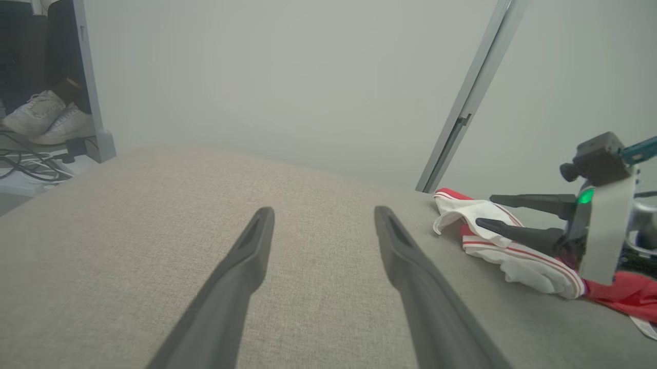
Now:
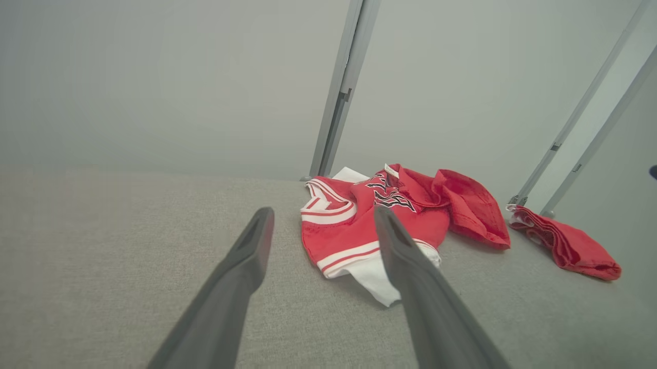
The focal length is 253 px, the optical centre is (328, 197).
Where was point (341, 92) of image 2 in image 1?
[460, 117]
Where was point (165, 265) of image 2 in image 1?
[343, 225]
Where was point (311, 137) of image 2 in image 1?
[425, 154]
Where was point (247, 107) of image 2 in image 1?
[375, 125]
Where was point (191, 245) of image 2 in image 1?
[355, 217]
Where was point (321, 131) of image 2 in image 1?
[435, 150]
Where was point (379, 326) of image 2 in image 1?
[498, 303]
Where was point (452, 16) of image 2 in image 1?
[589, 48]
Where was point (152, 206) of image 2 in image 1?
[324, 188]
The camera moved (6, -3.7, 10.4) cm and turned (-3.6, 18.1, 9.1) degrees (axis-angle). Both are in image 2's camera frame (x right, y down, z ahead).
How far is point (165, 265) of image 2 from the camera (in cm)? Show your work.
In image 1: (343, 225)
Lens distortion: small
With the camera's turn undone = (343, 225) rotated by (3.6, -18.1, -9.1) degrees = (265, 213)
Parallax in x = 265 - 165 = 100 px
Pixels from centre = 265 - 328 = -63 px
Depth = (focal length * move right - pixels from centre * move ahead) / parallax = (253 * 6 - (-63) * 10.4) / 100 = (1518 - (-655.2)) / 100 = 2173.2 / 100 = 21.7 cm
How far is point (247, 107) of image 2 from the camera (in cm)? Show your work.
In image 1: (375, 125)
Lens distortion: small
With the camera's turn undone = (375, 125) rotated by (3.6, -18.1, -9.1) degrees = (281, 107)
Parallax in x = 281 - 247 = 34 px
Pixels from centre = 281 - 328 = -47 px
Depth = (focal length * move right - pixels from centre * move ahead) / parallax = (253 * 6 - (-47) * 10.4) / 34 = (1518 - (-488.8)) / 34 = 2006.8 / 34 = 59.0 cm
